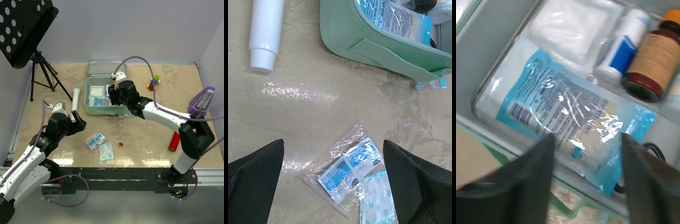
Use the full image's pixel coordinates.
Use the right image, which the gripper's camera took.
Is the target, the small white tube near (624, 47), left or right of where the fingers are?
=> Right
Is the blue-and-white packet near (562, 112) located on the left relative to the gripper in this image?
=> Yes
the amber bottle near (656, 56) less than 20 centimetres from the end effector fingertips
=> Yes
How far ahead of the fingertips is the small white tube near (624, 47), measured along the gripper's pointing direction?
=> About 14.2 centimetres
